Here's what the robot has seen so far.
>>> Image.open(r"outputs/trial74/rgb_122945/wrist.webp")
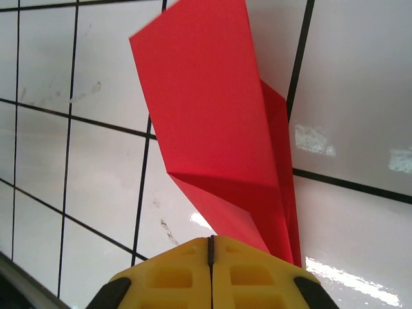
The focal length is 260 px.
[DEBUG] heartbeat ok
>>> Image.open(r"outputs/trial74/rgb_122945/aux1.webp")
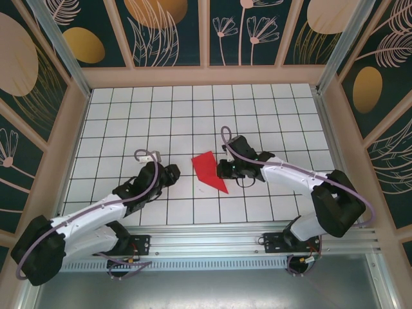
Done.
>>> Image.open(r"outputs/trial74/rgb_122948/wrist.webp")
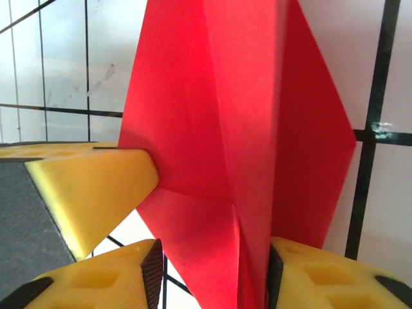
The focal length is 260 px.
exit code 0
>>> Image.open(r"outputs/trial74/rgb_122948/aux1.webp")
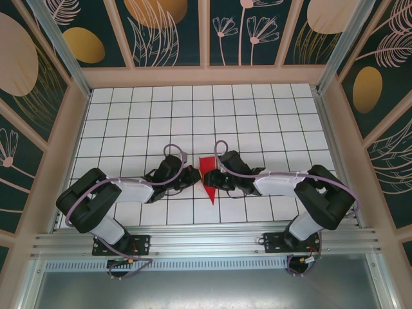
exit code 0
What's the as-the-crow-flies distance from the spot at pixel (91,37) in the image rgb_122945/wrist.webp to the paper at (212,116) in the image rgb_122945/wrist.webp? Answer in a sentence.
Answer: Measured point to point, the spot at pixel (91,37) in the image rgb_122945/wrist.webp and the paper at (212,116) in the image rgb_122945/wrist.webp are 154 mm apart.
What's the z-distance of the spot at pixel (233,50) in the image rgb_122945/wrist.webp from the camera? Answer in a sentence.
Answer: The camera's distance to the spot at pixel (233,50) in the image rgb_122945/wrist.webp comes out to 118 mm.
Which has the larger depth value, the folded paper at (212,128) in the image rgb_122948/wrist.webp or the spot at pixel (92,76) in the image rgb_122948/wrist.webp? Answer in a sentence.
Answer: Comparing the spot at pixel (92,76) in the image rgb_122948/wrist.webp and the folded paper at (212,128) in the image rgb_122948/wrist.webp, the more distant object is the spot at pixel (92,76) in the image rgb_122948/wrist.webp.
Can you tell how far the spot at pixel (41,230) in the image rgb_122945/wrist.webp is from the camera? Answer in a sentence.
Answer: The spot at pixel (41,230) in the image rgb_122945/wrist.webp sits 283 mm from the camera.
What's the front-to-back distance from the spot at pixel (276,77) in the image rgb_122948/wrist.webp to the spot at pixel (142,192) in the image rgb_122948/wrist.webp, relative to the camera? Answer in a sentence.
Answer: With the spot at pixel (276,77) in the image rgb_122948/wrist.webp set to zero depth, the spot at pixel (142,192) in the image rgb_122948/wrist.webp sits at 27 mm.
